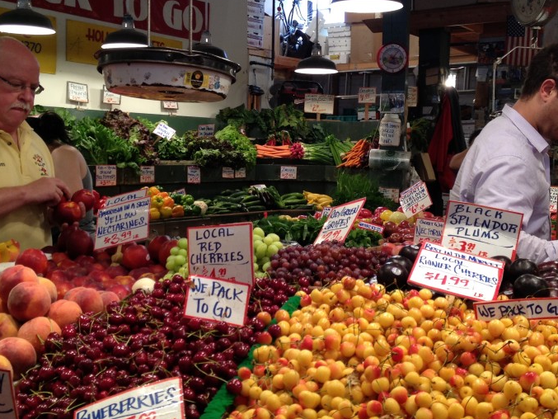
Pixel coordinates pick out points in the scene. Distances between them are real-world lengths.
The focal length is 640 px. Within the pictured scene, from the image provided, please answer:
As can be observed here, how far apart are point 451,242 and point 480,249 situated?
108 mm

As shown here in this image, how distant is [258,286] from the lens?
7.68ft

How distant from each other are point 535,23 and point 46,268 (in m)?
4.83

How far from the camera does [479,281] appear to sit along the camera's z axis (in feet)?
6.83

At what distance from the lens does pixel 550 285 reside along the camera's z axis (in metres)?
2.12

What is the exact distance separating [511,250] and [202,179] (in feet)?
18.1

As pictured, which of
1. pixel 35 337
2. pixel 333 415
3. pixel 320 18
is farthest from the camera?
pixel 320 18

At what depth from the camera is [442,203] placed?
23.5 feet

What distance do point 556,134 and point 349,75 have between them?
12.1 m

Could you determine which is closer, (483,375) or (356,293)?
(483,375)

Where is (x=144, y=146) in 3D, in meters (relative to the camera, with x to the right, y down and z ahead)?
(-1.52, -0.71, 7.26)

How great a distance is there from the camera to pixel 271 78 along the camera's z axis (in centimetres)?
1271

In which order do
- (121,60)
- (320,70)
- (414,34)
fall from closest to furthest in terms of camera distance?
(121,60) < (414,34) < (320,70)

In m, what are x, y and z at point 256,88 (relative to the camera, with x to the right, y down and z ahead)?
(-0.40, -2.18, 11.56)

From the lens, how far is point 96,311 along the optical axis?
2.30 m

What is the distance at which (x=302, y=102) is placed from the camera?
12505 millimetres

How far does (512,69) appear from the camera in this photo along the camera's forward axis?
6.75m

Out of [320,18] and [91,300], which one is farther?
[320,18]

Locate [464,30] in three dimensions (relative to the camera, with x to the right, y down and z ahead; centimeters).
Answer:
(242, -233, 827)

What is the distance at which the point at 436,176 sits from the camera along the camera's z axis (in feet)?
23.6

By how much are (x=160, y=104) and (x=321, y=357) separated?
26.2ft

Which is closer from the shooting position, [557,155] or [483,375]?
[483,375]

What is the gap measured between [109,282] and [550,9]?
4.63 metres
